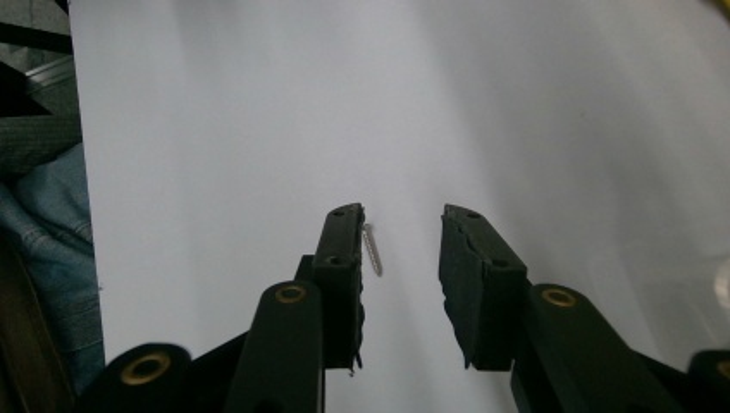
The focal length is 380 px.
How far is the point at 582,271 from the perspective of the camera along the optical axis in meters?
0.156

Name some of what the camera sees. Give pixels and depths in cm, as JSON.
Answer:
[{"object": "screw", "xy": [374, 250], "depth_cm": 17.6}]

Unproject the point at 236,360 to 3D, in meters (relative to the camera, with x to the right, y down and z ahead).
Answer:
(-0.022, 0.027, 0.064)

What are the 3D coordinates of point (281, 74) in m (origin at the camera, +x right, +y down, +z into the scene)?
(-0.047, -0.075, 0.213)

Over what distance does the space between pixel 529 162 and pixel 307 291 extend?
0.138 metres

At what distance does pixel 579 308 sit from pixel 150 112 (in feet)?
0.800

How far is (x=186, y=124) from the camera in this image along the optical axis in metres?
0.218

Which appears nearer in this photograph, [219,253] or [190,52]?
[219,253]

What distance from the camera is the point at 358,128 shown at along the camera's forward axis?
19.4cm

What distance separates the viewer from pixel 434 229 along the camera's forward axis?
173mm

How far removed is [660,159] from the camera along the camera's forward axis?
0.527 ft

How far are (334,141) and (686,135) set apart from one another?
15.9 cm

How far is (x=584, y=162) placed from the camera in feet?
0.547

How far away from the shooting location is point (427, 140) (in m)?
0.185

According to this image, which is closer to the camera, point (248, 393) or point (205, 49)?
point (248, 393)

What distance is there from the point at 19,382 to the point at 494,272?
33.3 cm

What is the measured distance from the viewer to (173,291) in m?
0.192

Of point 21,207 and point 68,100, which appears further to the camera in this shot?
point 68,100
